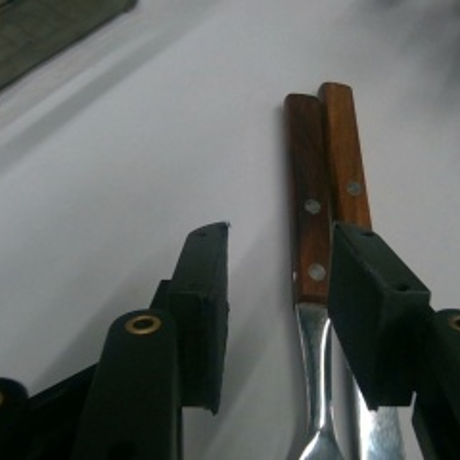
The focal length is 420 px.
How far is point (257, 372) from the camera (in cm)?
13.3
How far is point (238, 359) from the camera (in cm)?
13.4
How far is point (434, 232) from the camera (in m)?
0.174
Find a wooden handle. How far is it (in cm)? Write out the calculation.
Pixel: (301, 106)
Opposite edges: (291, 200), (327, 198)
Span in pixels = √((327 − 291)² + (200 − 198)²) = 36 px
Real span ≈ 1.4 cm
Distance from the camera = focal length × real span ÷ span in pixels = 420 × 1.4 ÷ 36 = 16.3 cm
